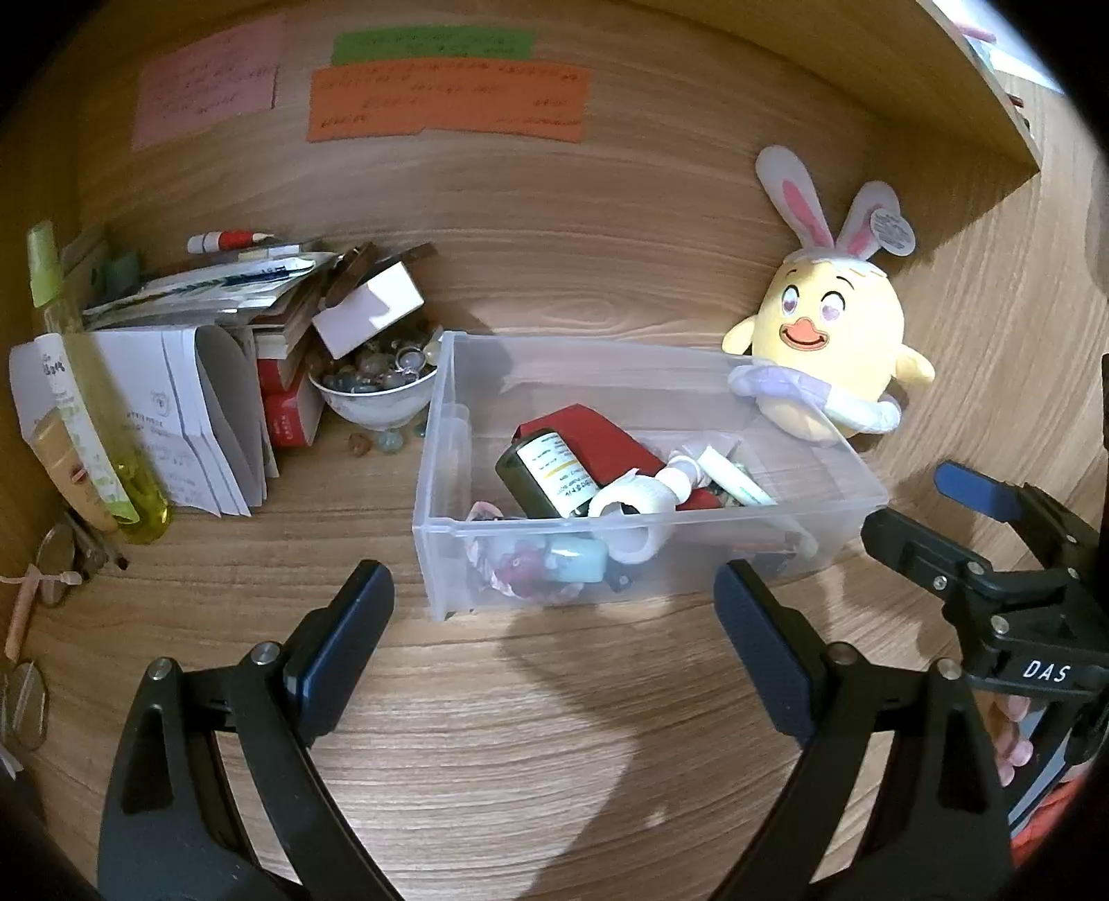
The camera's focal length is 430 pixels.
What camera-frame translation would place the red card located at (x=610, y=443) exactly where the white label located at (x=547, y=479) is (left/right, up/down, forward/back)?
[A] 0.039 m left, 0.018 m down, 0.055 m back
[B] 0.039 m right, 0.018 m down, 0.055 m back
A
Is the white label wider than a width of 0.06 m?
[A] No
[B] Yes
A
